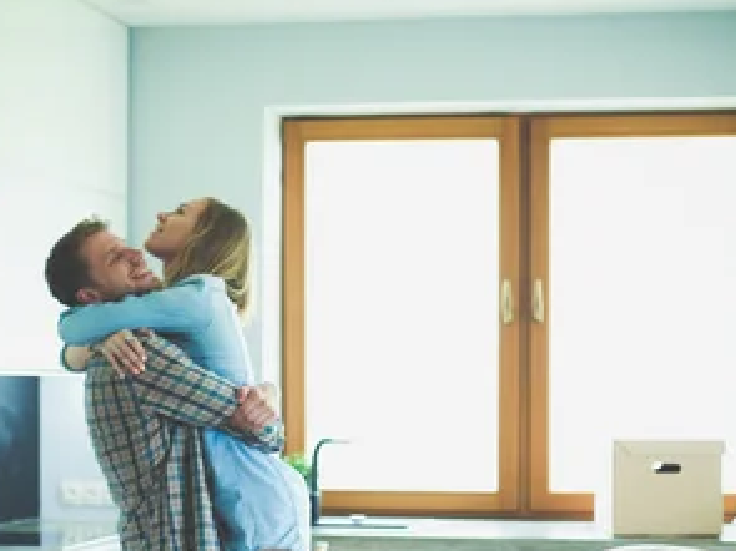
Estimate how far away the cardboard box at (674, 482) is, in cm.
500.8
